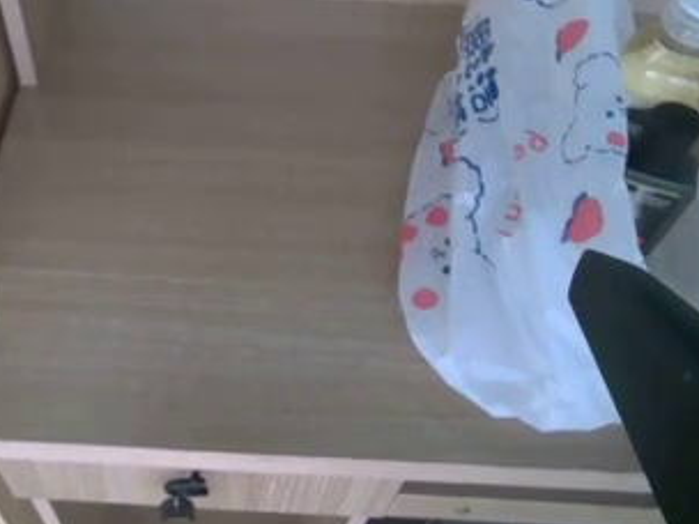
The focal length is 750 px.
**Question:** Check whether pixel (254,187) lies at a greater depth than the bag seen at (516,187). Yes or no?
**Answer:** yes

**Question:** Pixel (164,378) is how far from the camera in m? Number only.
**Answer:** 0.479

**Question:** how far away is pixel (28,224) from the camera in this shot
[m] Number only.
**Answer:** 0.536

